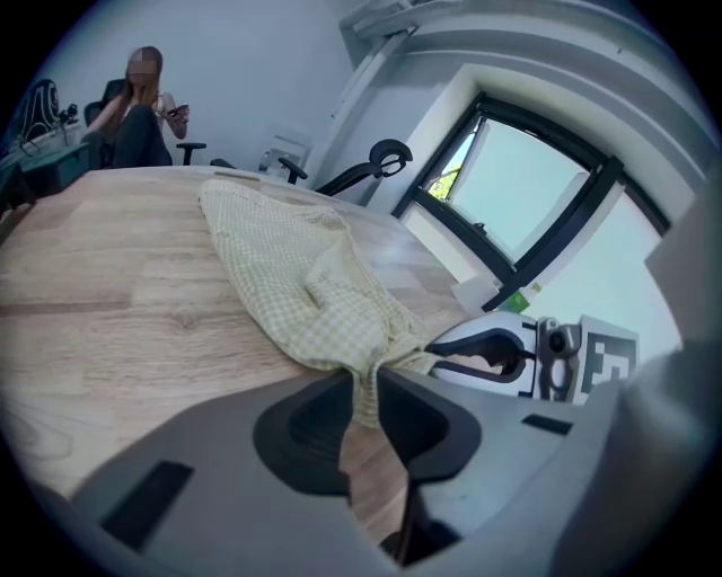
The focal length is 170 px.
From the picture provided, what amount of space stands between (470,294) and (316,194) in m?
0.551

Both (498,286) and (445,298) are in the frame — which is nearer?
(445,298)

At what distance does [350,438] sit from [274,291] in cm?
15.0

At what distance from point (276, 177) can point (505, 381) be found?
170.3 centimetres

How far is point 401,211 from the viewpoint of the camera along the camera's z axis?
118.4cm

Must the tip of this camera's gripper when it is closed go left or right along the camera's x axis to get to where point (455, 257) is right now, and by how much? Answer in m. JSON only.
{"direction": "right", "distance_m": 0.575}

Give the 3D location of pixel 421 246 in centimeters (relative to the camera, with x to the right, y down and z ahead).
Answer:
(24.0, -16.2, 65.0)

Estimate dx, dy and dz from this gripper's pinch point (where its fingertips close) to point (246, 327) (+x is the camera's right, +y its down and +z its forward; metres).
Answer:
(-0.115, -0.015, 0.029)

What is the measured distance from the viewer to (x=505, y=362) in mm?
139

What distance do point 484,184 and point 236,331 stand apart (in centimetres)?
150.2

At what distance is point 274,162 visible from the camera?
1.134 metres

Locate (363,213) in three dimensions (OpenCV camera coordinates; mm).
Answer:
(9, -256, 566)

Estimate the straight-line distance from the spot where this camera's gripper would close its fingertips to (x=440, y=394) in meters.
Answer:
0.052

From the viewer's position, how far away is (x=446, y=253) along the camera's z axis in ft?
3.328

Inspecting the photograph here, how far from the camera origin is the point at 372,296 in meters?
0.231

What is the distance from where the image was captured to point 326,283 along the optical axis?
200 millimetres

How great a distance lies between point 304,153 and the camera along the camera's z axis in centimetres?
137.5

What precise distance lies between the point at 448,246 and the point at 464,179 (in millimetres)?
611

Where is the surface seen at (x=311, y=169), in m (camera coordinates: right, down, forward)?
(-0.433, -1.029, 1.288)

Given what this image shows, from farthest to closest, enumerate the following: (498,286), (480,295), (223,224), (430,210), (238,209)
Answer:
(430,210), (498,286), (480,295), (238,209), (223,224)

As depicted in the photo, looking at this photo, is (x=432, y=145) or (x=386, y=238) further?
(x=432, y=145)

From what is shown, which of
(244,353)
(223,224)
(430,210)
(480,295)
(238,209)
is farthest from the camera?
(430,210)

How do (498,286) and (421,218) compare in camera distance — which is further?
(421,218)

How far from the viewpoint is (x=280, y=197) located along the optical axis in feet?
1.136

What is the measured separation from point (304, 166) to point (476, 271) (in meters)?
1.784

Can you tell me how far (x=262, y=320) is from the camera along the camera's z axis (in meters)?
0.140

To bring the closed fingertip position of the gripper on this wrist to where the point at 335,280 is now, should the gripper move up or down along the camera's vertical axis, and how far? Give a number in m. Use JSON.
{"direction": "up", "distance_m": 0.062}
